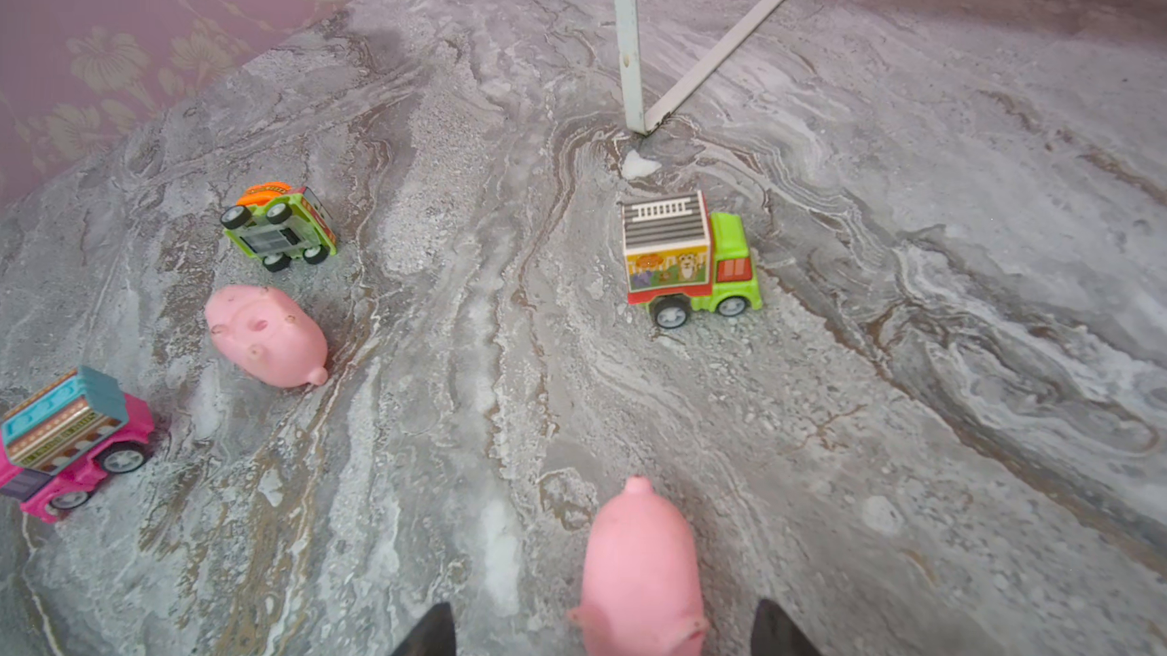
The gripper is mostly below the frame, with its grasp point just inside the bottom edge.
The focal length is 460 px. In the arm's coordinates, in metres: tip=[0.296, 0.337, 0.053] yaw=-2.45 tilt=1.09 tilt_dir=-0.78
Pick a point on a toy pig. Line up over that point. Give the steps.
Toy pig: at (639, 615)
Where the gripper would land: (608, 637)
Offset right in the picture ~ 0.007 m
Offset up in the picture ~ 0.003 m
Picture right, in the arm's axes = (cos(yaw), sin(yaw)) = (cos(-2.45), sin(-2.45)) = (-0.770, -0.638)
Picture up, in the arm's axes = (-sin(yaw), cos(yaw)) = (0.638, -0.770)
Move = offset right * picture right + offset up * picture up = 0.007 * (-0.770, -0.638) + 0.003 * (0.638, -0.770) = (-0.003, -0.007) m
Target = tip + move = (0.296, 0.337) + (-0.003, -0.007) = (0.293, 0.330) m
Distance to move = sqrt((-0.003)**2 + (-0.007)**2) = 0.008 m
Lined up already (within 0.02 m)? 0.008 < 0.02, so yes
